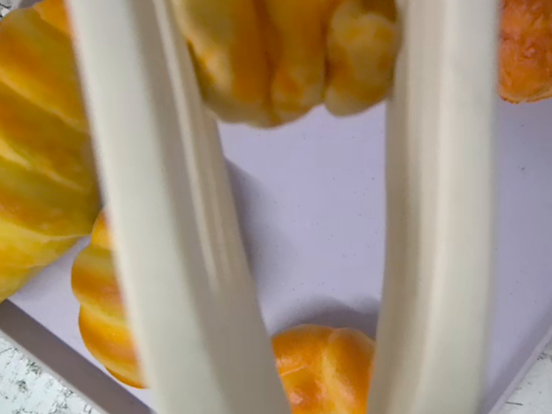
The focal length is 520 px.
Prompt: What's the camera depth reading for the surface at (511, 348)?
1: 8.2 inches
2: 1.1 inches
3: 2.2 inches
4: 4.2 inches
Response: 1

Prompt: between the surface at (37, 371) and the surface at (357, 310) which is further from camera
1: the surface at (37, 371)
2: the surface at (357, 310)
Response: 1

Prompt: What's the distance from my viewpoint to the surface at (331, 370)?
1: 8.1 inches
2: 16.2 inches
3: 2.0 inches
4: 4.1 inches
Response: 1

Prompt: What's the depth to the surface at (546, 386)?
1: 8.1 inches
2: 26.2 inches
3: 14.6 inches
Response: 1

Prompt: Q: distance between the surface at (48, 269) and the surface at (331, 370)?
1: 25.0 inches
2: 6.0 inches
3: 12.2 inches
4: 51.1 inches
Response: 2

